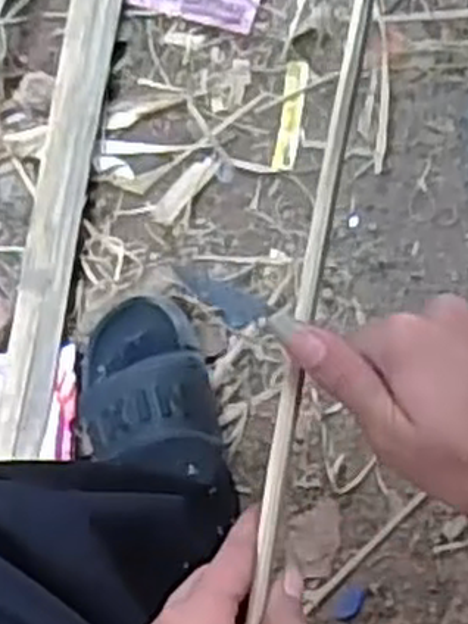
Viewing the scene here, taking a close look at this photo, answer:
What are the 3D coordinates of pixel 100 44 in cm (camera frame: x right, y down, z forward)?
(-11.3, -22.4, 91.7)

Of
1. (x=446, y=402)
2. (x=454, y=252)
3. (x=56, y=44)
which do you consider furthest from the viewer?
(x=56, y=44)

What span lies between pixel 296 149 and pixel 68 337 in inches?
9.77

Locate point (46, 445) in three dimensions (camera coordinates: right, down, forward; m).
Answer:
(-0.155, 0.111, 0.856)

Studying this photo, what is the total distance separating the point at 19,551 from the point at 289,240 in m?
0.51

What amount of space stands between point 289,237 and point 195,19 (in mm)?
206

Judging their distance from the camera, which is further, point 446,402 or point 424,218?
point 424,218

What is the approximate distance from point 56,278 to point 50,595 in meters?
0.51

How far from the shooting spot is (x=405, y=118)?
2.878 ft

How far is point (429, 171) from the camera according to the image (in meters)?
0.87

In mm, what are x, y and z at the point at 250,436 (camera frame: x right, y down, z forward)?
(14, 104, 855)

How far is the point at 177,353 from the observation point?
82.7 centimetres

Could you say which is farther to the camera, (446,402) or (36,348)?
(36,348)

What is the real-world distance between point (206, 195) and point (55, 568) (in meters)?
0.52

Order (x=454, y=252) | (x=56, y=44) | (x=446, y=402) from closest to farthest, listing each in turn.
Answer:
1. (x=446, y=402)
2. (x=454, y=252)
3. (x=56, y=44)

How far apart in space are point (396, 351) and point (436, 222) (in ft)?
1.50

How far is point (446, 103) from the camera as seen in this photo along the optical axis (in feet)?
2.87

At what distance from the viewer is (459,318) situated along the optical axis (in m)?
0.43

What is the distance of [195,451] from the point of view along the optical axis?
74.8 cm

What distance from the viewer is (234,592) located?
386mm

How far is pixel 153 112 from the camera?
3.001 feet

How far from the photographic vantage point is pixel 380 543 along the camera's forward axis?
2.700 ft

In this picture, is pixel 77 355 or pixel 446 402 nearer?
pixel 446 402
